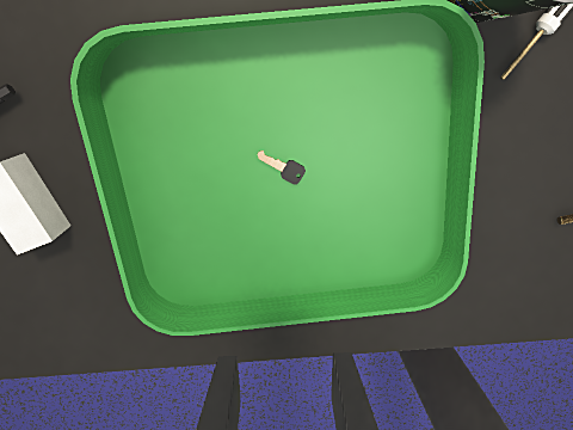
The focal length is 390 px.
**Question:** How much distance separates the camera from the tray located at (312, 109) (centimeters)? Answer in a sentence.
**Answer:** The z-distance from the camera to the tray located at (312, 109) is 33.8 cm.

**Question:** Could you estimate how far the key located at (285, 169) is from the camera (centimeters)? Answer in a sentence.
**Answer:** Seen from the camera, the key located at (285, 169) lies at a depth of 35.1 cm.

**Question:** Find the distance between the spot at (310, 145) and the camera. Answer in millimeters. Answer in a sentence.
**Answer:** The depth of the spot at (310, 145) is 349 mm.

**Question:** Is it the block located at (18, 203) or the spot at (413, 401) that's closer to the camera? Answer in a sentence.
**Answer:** Looking at the block located at (18, 203) and the spot at (413, 401), what sits nearer the lens is the block located at (18, 203).

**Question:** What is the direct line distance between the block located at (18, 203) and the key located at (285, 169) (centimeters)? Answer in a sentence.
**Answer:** Measured in 3D, the distance from the block located at (18, 203) to the key located at (285, 169) is 22.1 cm.

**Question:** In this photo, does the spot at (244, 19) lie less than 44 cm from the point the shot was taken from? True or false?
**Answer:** true

